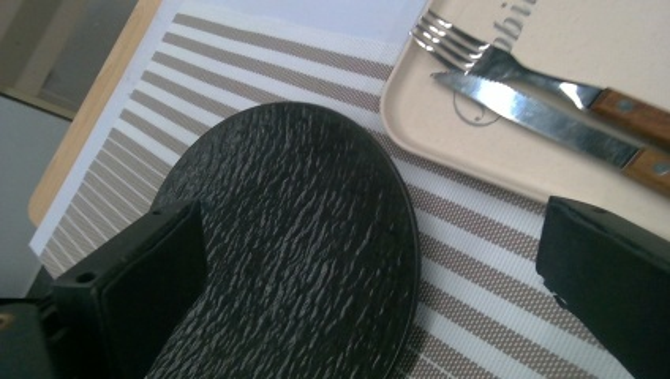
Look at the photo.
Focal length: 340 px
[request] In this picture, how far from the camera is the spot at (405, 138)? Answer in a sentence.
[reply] The z-distance from the camera to the spot at (405, 138) is 20.5 cm.
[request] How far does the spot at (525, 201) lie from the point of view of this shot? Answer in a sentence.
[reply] The spot at (525, 201) sits 17.5 cm from the camera.
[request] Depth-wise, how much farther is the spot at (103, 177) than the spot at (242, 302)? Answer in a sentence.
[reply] The spot at (103, 177) is more remote from the camera than the spot at (242, 302) by 11.7 cm.
